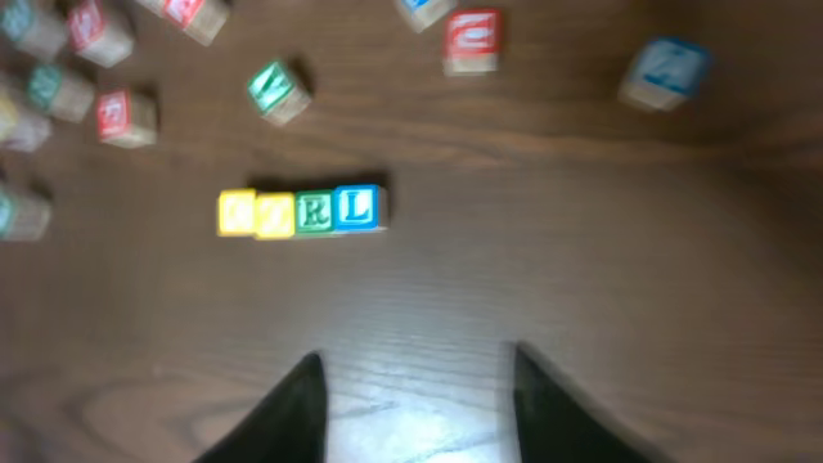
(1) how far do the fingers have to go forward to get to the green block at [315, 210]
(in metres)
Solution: Close to 0.201 m.
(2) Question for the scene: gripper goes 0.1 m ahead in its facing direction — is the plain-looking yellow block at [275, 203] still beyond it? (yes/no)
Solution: yes
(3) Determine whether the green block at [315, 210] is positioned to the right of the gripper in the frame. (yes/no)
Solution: no
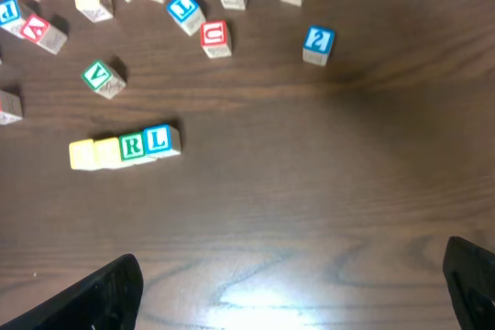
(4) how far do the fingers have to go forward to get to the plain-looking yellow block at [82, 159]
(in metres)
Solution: Close to 0.239 m.
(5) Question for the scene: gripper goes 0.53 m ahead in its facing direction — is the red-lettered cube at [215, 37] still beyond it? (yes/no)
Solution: no
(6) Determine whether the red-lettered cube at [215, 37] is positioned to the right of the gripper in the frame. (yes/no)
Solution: no
